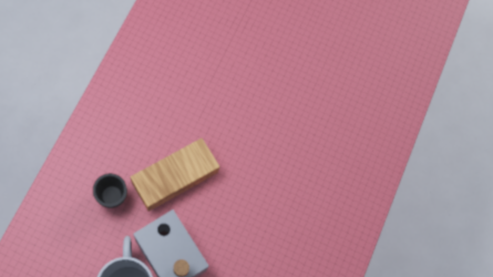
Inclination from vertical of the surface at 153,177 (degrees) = 90
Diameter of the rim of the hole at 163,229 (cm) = 2.0
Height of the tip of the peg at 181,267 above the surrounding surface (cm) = 2.5
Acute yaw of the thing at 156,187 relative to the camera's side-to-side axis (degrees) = 32
